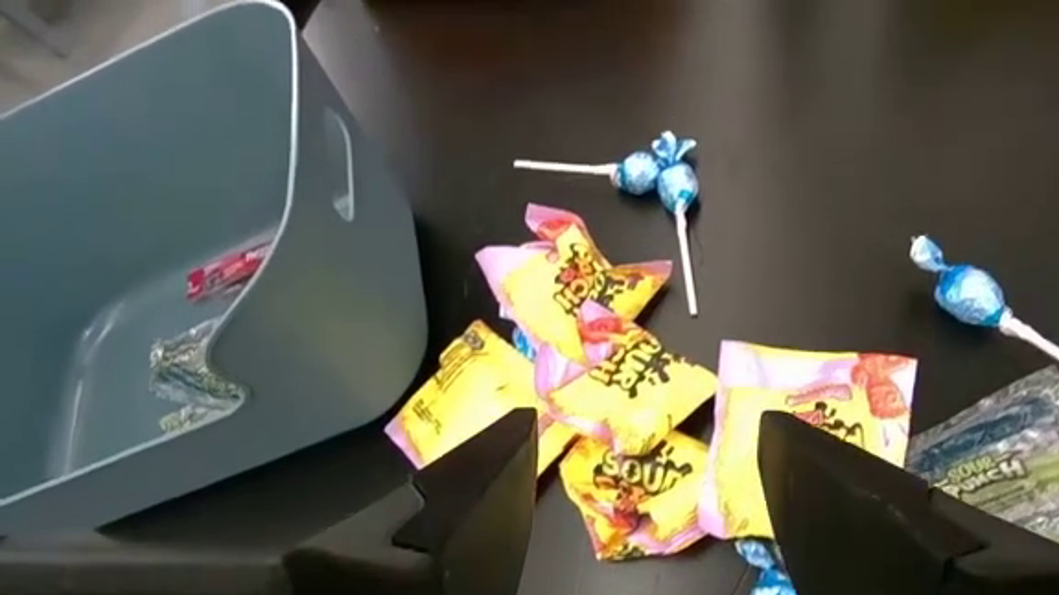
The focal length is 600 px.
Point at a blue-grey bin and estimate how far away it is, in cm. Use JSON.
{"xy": [190, 153], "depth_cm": 32.4}
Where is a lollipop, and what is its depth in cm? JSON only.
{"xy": [967, 293], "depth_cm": 22.5}
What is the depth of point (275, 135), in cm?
32.6
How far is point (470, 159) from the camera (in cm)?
35.9
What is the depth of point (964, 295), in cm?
22.6
